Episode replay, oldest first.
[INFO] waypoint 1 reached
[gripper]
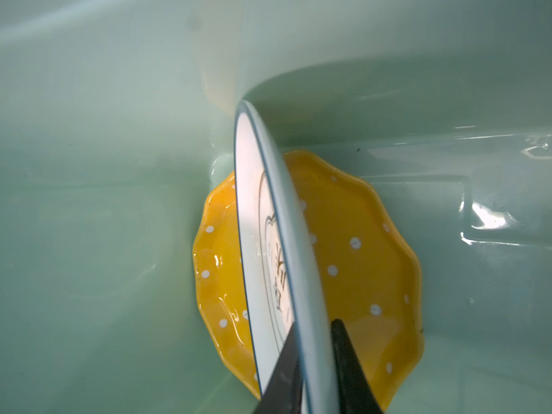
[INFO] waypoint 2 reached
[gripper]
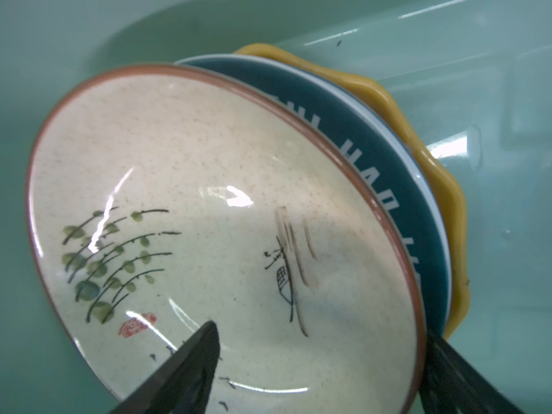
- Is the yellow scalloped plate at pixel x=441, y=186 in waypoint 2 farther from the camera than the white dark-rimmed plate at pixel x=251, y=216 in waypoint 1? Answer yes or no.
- no
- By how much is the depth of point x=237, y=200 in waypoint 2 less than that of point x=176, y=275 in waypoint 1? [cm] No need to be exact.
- 12 centimetres
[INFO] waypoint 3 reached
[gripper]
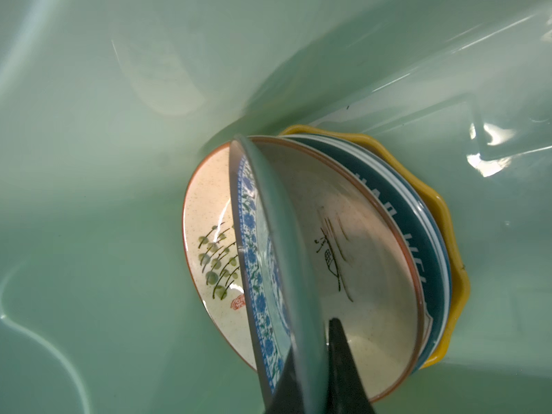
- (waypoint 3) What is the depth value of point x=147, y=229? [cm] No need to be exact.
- 19 centimetres
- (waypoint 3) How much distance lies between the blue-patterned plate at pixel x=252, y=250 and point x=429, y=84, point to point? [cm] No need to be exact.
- 15 centimetres
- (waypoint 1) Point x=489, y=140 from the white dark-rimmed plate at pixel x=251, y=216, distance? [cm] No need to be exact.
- 15 centimetres
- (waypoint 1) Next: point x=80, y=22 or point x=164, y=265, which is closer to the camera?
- point x=80, y=22
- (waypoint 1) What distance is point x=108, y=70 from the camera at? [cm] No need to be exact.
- 10 centimetres
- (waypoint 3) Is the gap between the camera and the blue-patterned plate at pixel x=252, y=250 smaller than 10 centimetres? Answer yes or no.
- no
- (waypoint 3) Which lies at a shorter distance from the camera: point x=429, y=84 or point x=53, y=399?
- point x=429, y=84
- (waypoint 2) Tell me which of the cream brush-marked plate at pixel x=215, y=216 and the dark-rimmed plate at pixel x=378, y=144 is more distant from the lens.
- the cream brush-marked plate
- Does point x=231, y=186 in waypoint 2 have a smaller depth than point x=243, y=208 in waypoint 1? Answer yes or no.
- yes
